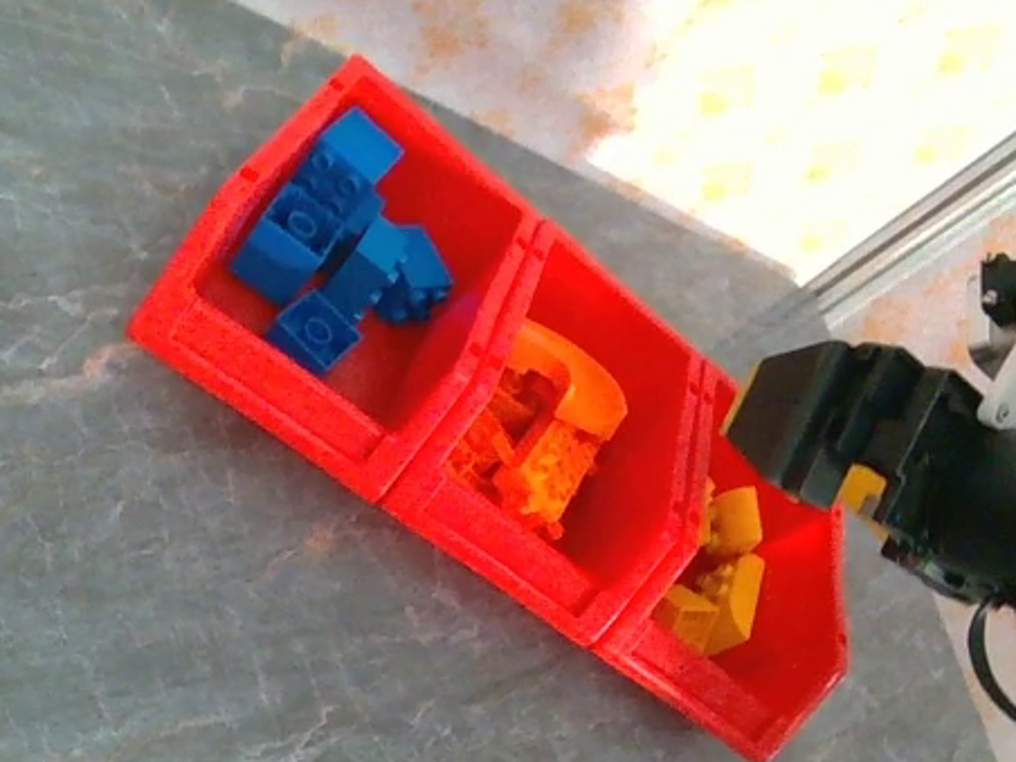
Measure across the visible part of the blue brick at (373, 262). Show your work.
Real size ≈ 4.7 cm
Edges: (339, 307), (399, 229)
Apparent size = √((399 − 339)² + (307 − 229)²) = 98 px
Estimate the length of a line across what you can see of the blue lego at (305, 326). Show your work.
Real size ≈ 3.4 cm
Edges: (284, 308), (340, 356)
Apparent size = √((340 − 284)² + (356 − 308)²) = 74 px
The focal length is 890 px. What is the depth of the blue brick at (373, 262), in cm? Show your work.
Distance = focal length × real size / apparent size = 890 × 4.7 / 98 = 42.7 cm
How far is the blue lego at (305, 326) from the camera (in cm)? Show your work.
Distance = focal length × real size / apparent size = 890 × 3.4 / 74 = 40.9 cm
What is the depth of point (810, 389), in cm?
33.4
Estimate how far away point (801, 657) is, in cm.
46.3
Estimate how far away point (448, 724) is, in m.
0.38
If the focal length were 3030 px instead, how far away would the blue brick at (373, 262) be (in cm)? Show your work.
Distance = focal length × real size / apparent size = 3030 × 4.7 / 98 = 145.3 cm
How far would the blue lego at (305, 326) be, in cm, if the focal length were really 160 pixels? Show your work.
Distance = focal length × real size / apparent size = 160 × 3.4 / 74 = 7.4 cm
